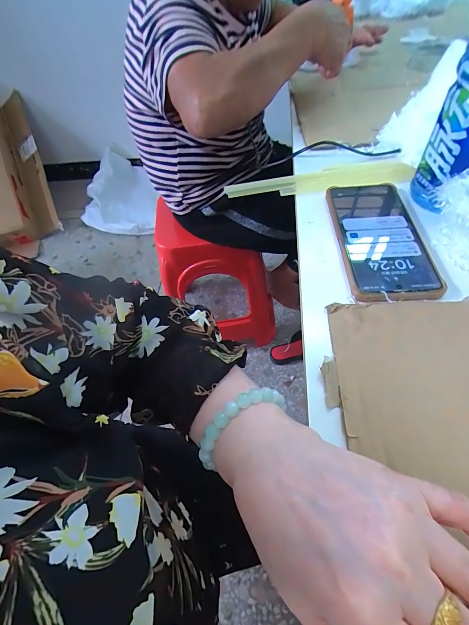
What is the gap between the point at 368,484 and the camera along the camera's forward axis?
15.3cm

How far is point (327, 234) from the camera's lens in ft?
1.112

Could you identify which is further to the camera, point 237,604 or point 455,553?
point 237,604

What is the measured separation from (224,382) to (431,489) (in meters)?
0.130

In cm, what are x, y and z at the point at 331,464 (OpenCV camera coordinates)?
(5.1, 8.0, 16.3)

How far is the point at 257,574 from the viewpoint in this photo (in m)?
0.781

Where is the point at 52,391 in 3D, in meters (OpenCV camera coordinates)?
(-0.102, 0.044, 0.173)

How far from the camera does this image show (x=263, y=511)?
16.1 centimetres

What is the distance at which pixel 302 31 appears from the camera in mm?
449

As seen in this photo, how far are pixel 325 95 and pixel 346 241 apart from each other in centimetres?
39.6

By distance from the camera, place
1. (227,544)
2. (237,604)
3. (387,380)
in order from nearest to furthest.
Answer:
(387,380) < (227,544) < (237,604)

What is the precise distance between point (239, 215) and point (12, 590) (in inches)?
27.90

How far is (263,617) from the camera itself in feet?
2.415

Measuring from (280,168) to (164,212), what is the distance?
42.7 cm

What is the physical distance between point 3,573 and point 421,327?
0.941 feet

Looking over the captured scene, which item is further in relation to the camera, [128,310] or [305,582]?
[128,310]

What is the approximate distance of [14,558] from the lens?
4.59 inches

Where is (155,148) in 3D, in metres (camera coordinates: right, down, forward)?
(-0.180, -0.373, 0.704)

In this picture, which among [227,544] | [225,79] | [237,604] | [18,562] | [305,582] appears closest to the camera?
[18,562]

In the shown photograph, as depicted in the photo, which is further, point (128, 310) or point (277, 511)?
point (128, 310)

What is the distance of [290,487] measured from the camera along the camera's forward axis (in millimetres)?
159

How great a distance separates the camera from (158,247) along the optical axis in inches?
33.01

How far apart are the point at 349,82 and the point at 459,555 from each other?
27.65 inches
